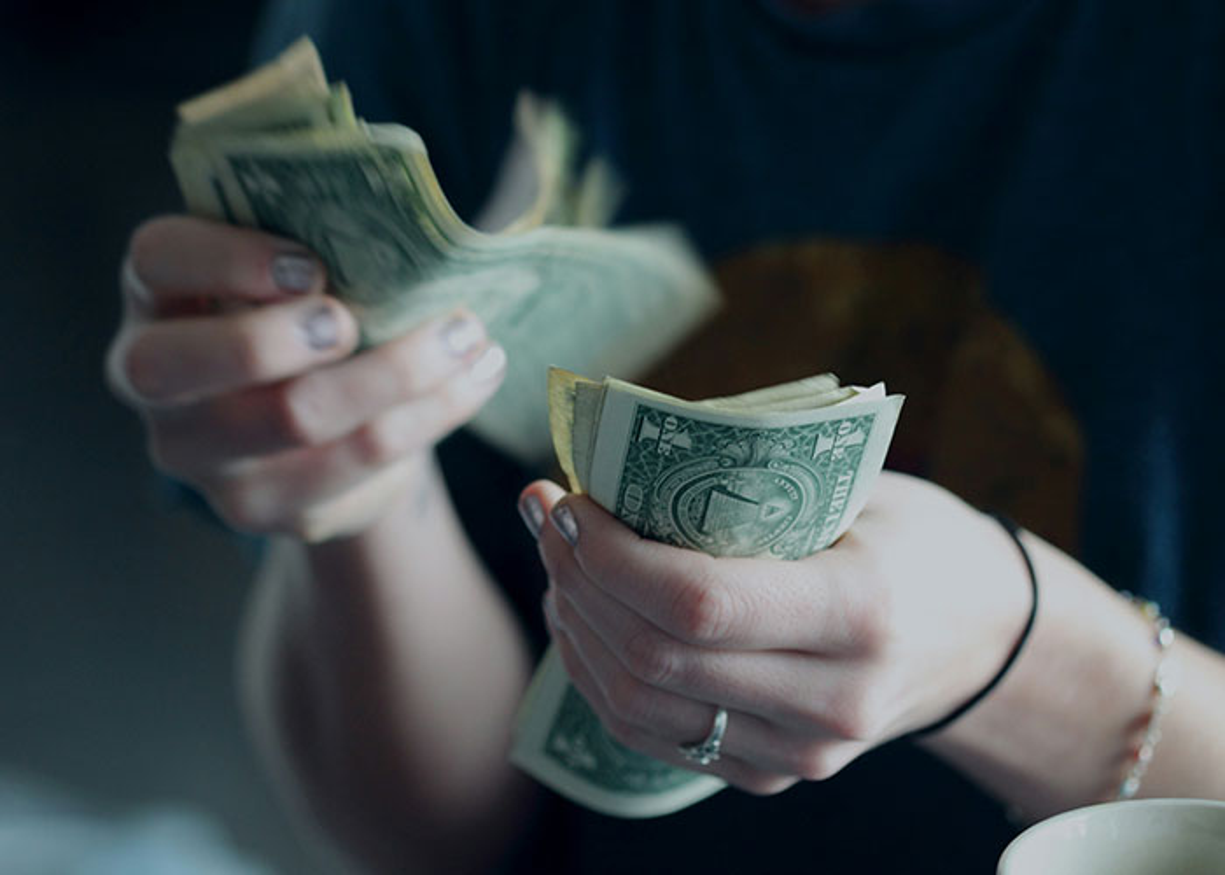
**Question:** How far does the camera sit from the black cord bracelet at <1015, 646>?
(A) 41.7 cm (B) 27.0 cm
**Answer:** A

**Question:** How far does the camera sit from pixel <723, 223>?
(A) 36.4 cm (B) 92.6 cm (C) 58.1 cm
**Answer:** C

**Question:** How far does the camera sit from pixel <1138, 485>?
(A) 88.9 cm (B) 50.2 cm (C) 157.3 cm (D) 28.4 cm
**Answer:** B

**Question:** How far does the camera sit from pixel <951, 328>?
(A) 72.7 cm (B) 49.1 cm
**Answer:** B

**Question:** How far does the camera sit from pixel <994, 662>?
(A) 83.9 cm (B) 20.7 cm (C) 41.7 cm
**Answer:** C

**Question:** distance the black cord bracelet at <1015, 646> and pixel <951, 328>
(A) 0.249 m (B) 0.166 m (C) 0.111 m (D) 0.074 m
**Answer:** C

